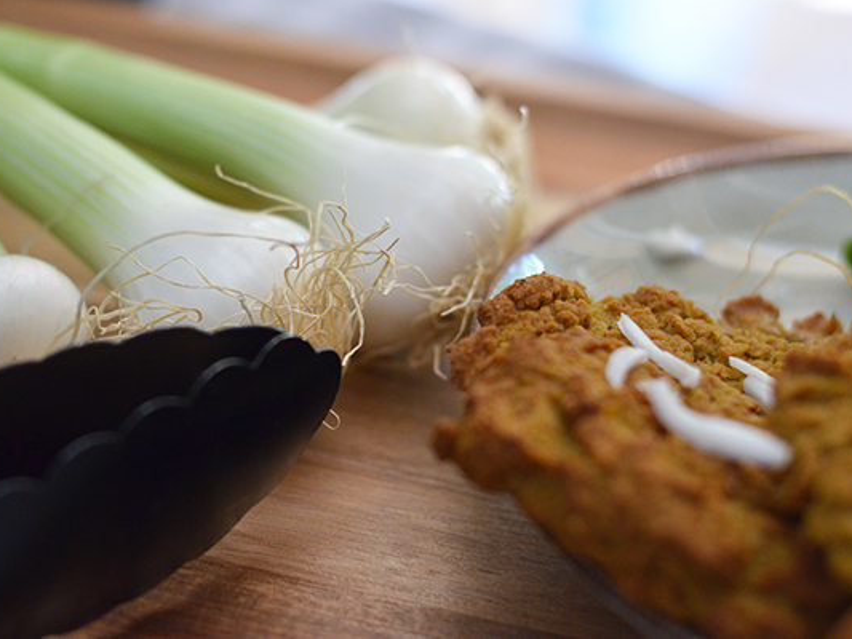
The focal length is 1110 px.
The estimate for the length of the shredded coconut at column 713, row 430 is 2.3 centimeters.
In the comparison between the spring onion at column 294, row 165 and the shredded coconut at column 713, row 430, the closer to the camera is the shredded coconut.
